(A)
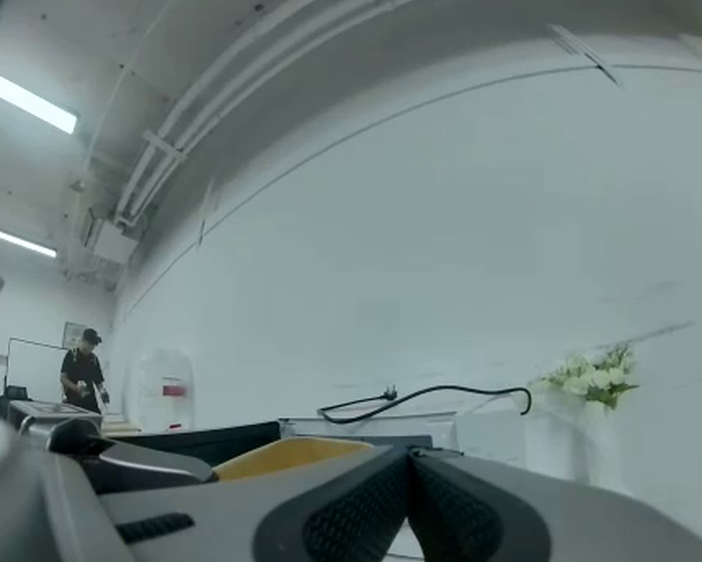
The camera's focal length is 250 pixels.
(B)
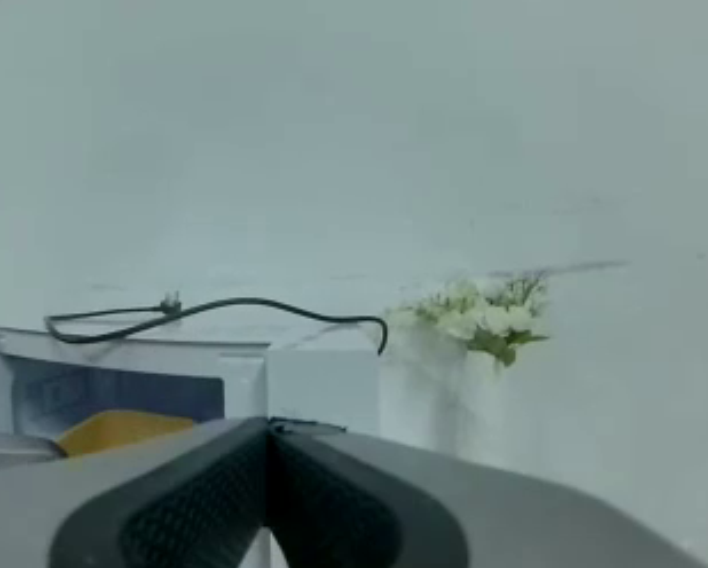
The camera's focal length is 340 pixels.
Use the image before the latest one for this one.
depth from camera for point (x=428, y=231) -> It's 2.7 feet away.
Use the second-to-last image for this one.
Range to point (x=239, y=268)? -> That's 4.7 feet.
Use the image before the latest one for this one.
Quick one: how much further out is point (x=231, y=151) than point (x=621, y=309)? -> By about 6.5 feet.
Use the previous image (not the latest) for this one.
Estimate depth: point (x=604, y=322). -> The depth is 1.4 feet.
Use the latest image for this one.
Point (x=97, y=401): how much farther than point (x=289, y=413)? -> Depth difference is 0.8 feet.
